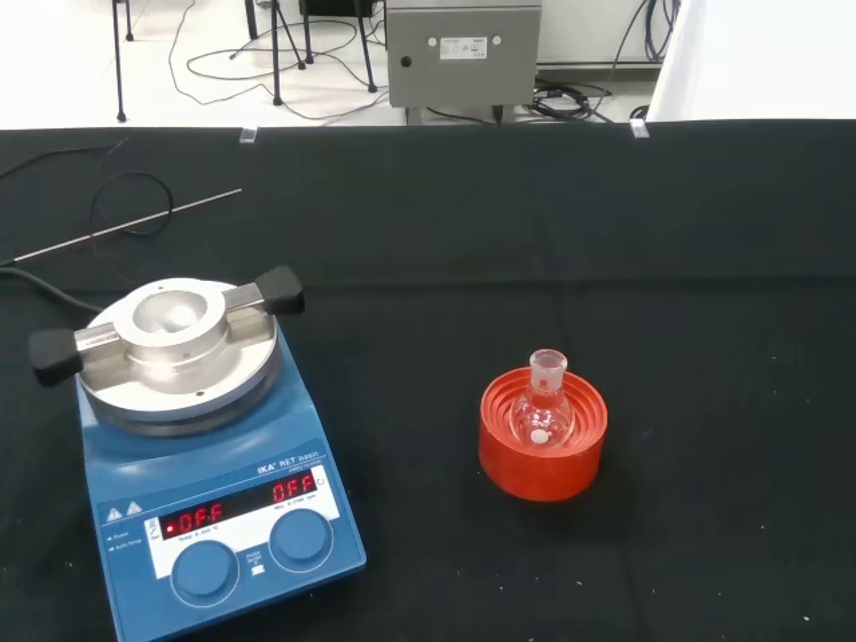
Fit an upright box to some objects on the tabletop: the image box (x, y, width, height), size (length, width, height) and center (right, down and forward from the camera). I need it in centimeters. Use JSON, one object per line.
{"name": "red plastic flask holder", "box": [479, 368, 128, 134], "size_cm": [9.2, 8.4, 4.9], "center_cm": [8.6, 9.1, 62.2]}

